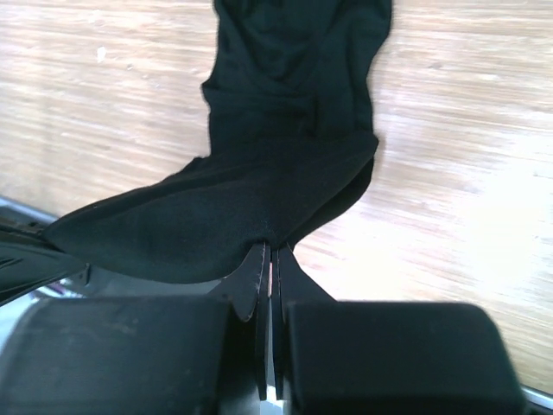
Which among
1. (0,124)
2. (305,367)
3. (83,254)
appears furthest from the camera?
(0,124)

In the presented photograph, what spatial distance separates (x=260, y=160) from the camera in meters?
0.309

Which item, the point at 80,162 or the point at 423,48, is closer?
the point at 423,48

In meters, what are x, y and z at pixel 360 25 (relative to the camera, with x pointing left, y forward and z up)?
(-0.069, 0.279, 0.151)

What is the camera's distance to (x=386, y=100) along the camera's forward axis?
28.9 cm

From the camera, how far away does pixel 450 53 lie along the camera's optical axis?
265 mm

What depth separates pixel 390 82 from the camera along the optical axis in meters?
0.285

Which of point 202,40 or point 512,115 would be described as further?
point 202,40

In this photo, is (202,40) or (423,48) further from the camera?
(202,40)

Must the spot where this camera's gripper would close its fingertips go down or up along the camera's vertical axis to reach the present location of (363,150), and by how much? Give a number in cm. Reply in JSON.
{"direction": "up", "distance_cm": 6.6}

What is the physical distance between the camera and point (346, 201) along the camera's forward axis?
11.61 inches

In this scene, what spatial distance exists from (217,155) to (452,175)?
0.219 m

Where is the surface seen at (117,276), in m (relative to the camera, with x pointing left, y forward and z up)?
(0.212, 0.446, -0.092)

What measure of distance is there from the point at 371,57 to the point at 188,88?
19.0 cm

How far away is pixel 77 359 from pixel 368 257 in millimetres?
308

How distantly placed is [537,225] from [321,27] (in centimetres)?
23.8

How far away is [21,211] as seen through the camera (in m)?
0.501

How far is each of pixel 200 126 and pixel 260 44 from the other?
105 millimetres

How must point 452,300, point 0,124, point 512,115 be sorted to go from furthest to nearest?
1. point 0,124
2. point 452,300
3. point 512,115

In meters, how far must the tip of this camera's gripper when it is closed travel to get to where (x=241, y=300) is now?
0.069

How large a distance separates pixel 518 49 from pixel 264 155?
0.212 m

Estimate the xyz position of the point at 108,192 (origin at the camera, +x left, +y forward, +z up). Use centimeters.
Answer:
(21.8, 43.2, 1.9)

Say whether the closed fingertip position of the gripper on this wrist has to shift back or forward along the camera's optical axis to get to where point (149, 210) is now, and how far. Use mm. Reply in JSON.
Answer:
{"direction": "forward", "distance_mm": 47}

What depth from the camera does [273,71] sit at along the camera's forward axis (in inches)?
12.16

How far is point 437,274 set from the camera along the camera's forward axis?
0.298 meters

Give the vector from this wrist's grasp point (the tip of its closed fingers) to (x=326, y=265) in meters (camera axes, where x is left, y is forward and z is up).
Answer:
(-0.051, 0.188, -0.040)

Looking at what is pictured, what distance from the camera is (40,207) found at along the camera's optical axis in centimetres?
49.0
